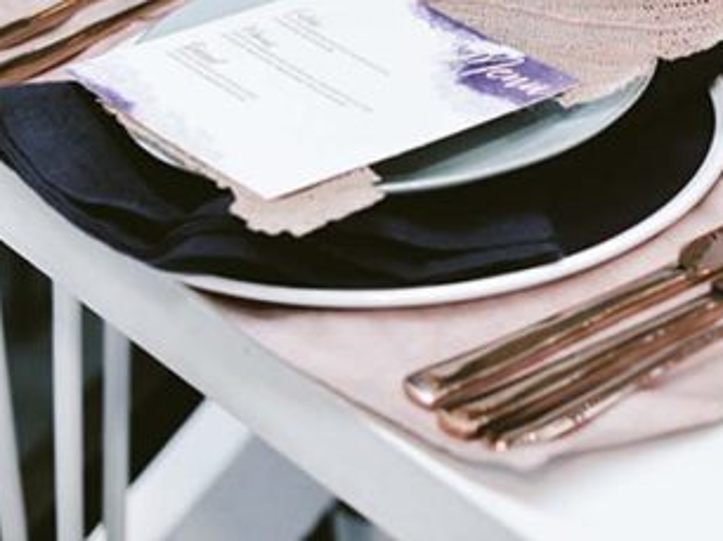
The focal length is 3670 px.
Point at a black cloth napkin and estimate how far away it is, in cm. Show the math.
Location: (381, 230)
Endpoints: (41, 194), (700, 166)
Size in the image = √((700 − 41)² + (194 − 166)²) = 660 px
Actual size ≈ 23.5 cm
Depth = focal length × actual size ÷ size in the image = 3670 × 23.5 ÷ 660 = 130.7 cm
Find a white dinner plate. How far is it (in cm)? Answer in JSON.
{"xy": [520, 272], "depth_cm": 128.0}
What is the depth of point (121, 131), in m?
1.338
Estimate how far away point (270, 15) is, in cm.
140.1
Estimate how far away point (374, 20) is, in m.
1.400
